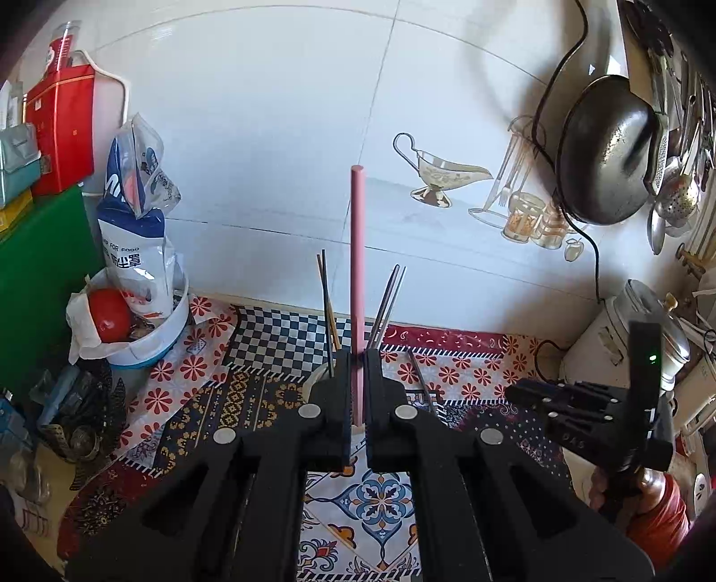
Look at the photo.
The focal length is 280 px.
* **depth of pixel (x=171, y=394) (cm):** 28.2
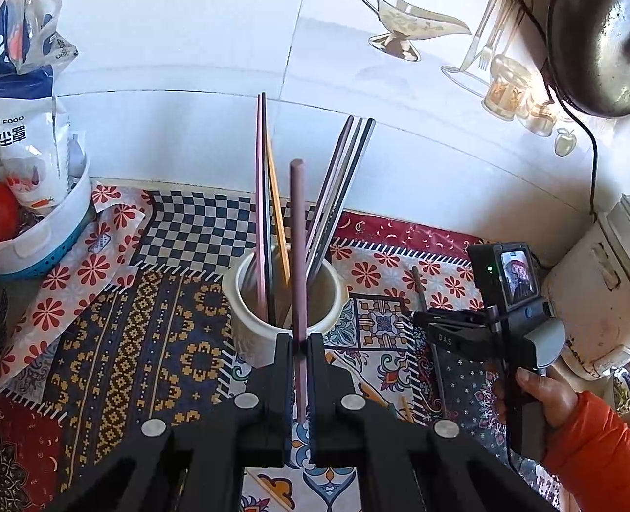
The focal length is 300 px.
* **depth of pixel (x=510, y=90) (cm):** 25.8
